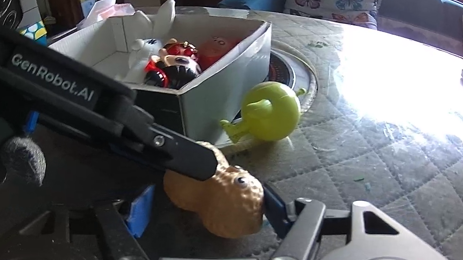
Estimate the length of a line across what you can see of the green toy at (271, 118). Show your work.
Physical size ≈ 4.6 cm
Opposite edges: (246, 94), (288, 134)
Size in the image = √((288 − 246)² + (134 − 94)²) = 58 px
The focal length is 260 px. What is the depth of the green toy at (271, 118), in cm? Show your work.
Distance from the camera = focal length × physical size ÷ size in the image = 260 × 4.6 ÷ 58 = 20.6 cm
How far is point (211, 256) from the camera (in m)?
0.146
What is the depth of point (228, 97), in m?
0.212
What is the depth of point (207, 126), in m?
0.196
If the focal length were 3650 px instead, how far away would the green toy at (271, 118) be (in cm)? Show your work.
Distance from the camera = focal length × physical size ÷ size in the image = 3650 × 4.6 ÷ 58 = 289.5 cm
